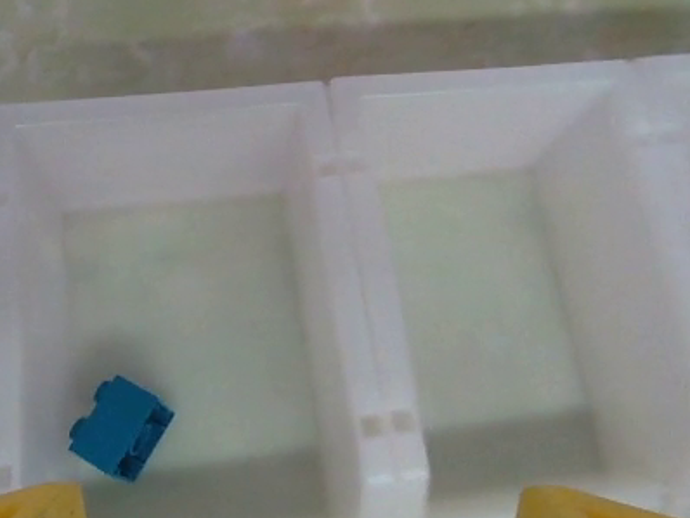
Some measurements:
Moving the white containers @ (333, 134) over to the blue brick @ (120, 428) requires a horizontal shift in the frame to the left.
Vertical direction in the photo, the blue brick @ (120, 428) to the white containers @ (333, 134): up.
